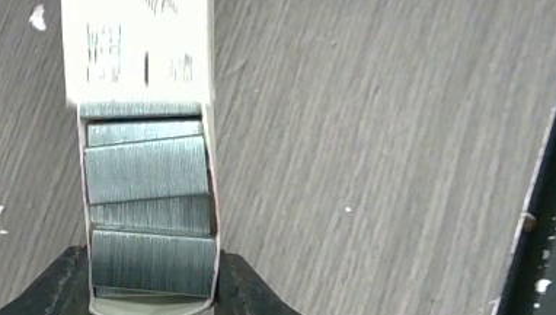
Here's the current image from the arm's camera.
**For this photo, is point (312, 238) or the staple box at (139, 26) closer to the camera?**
I'd say the staple box at (139, 26).

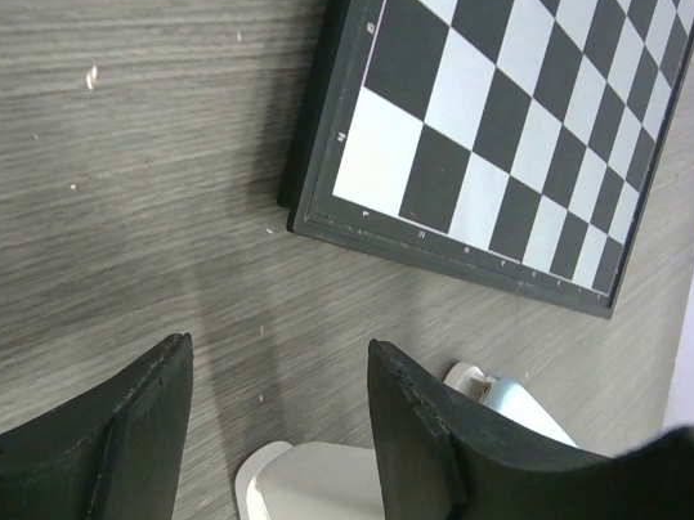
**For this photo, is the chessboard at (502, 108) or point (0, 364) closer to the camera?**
I'd say point (0, 364).

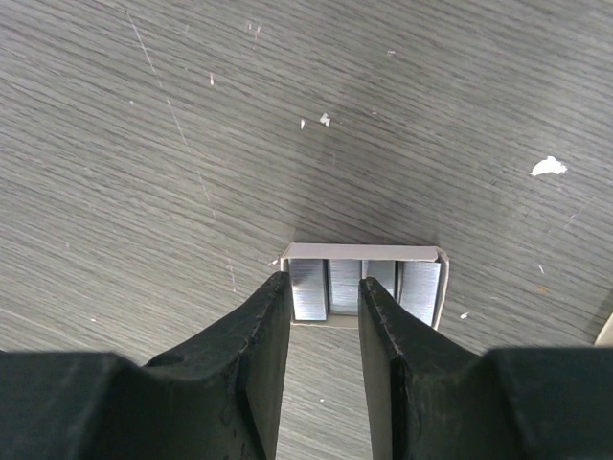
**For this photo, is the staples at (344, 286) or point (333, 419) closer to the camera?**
I'd say the staples at (344, 286).

